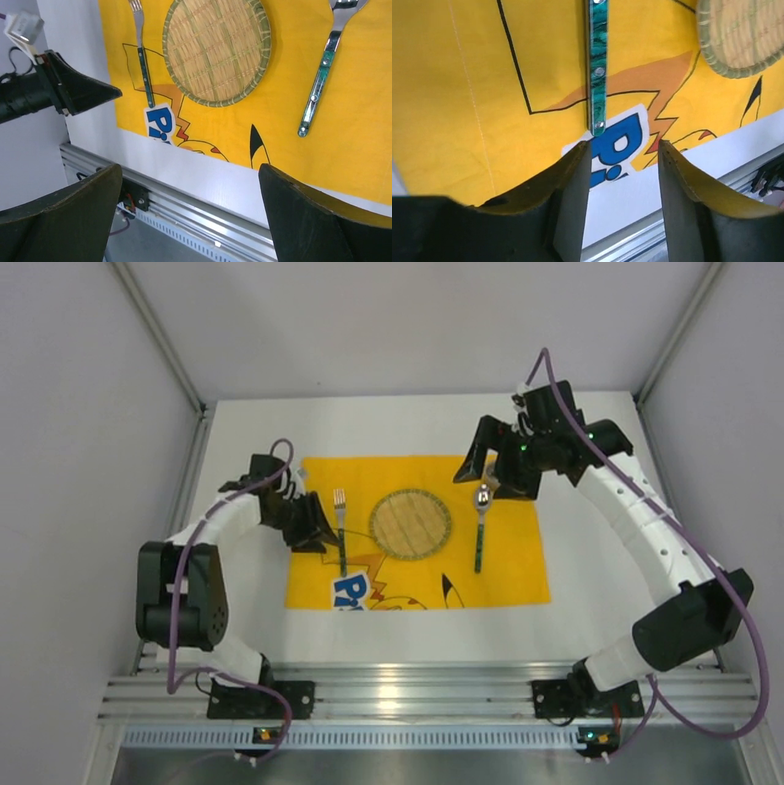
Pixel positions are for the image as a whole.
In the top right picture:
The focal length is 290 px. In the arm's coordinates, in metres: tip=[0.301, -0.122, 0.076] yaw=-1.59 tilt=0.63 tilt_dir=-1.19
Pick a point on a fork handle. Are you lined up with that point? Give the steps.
Fork handle: pixel (596, 50)
Going straight down, the gripper lands at: (575, 95)
Gap right in the image: about 0.013 m
Gap up in the image: about 0.032 m
Image right, in the arm's axes = (cos(yaw), sin(yaw)) = (cos(-1.59), sin(-1.59)) = (-0.019, -1.000)
Image up, in the arm's axes = (-sin(yaw), cos(yaw)) = (1.000, -0.019)
Move = gap right * image right + gap up * image up = 0.013 * (-0.019, -1.000) + 0.032 * (1.000, -0.019) = (0.032, -0.014) m
Goal = tip + move = (0.301, -0.122) + (0.032, -0.014) = (0.333, -0.136) m
Length of the move = sqrt(0.032^2 + (-0.014)^2) = 0.035 m
Lined up (within 0.02 m)? 0.035 >= 0.02, so no
